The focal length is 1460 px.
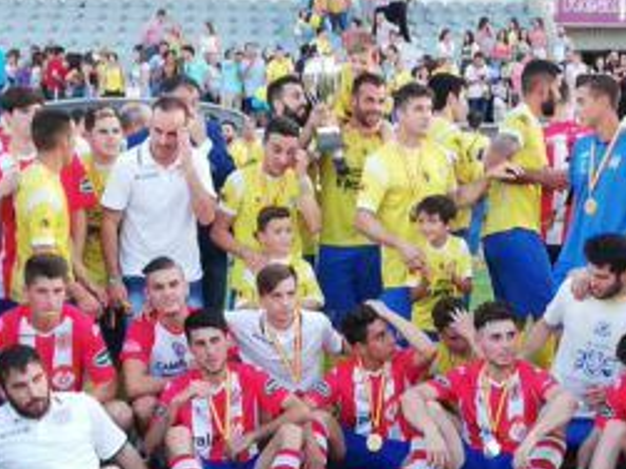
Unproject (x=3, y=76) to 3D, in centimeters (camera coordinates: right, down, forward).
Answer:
(-475, -244, 2283)

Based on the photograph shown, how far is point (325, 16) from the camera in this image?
2788 centimetres

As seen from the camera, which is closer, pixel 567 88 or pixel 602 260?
pixel 602 260

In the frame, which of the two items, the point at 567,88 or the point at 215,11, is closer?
the point at 567,88

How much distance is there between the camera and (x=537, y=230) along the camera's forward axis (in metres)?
8.58

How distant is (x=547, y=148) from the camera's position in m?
8.96

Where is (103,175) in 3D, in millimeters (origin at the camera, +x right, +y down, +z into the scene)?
(-1213, -340, 8569)

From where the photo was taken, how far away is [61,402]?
648 cm

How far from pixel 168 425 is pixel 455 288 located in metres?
1.99

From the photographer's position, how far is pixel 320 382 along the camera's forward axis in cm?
758

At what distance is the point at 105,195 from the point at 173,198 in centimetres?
38

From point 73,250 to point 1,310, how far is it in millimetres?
684

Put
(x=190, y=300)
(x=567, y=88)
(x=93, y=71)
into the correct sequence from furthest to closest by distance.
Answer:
1. (x=93, y=71)
2. (x=567, y=88)
3. (x=190, y=300)

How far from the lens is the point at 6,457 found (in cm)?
632

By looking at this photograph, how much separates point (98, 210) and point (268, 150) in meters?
1.05

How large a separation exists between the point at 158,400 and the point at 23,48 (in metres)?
21.0

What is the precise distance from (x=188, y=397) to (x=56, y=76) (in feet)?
50.1

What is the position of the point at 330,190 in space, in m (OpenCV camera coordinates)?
(0.11, -0.26, 8.80)

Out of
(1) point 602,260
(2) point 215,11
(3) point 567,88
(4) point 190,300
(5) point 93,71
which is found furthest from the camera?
(2) point 215,11

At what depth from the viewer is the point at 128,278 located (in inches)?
333

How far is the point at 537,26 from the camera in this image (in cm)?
2851

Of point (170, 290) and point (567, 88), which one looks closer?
point (170, 290)

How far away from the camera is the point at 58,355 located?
24.0 feet
